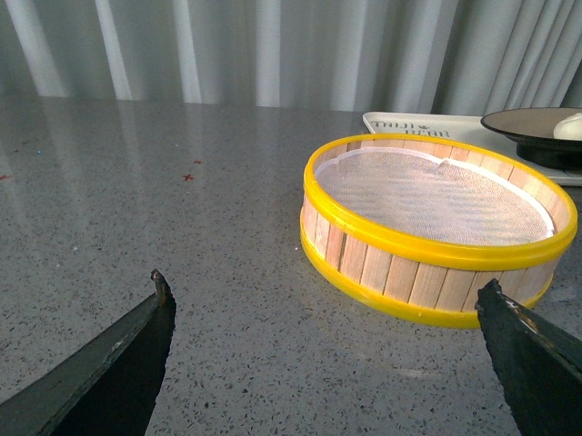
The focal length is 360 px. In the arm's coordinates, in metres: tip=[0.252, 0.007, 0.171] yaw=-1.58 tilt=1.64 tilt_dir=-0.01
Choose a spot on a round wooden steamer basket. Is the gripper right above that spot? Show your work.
Round wooden steamer basket: at (416, 279)
Spot straight below the gripper: below the picture
Error right in the picture: about 0.078 m
Error up in the picture: about 0.118 m
Picture right, in the arm's axes = (cos(yaw), sin(yaw)) = (cos(-1.58), sin(-1.58)) = (-0.009, -1.000)
Picture up, in the arm's axes = (-sin(yaw), cos(yaw)) = (1.000, -0.009)
Move = error right * picture right + error up * picture up = 0.078 * (-0.009, -1.000) + 0.118 * (1.000, -0.009) = (0.117, -0.079) m
Target = tip + move = (0.252, 0.007) + (0.117, -0.079) = (0.369, -0.072) m
Distance to move = sqrt(0.117^2 + (-0.079)^2) = 0.141 m
Lined up (within 0.02 m)? 0.141 >= 0.02, so no
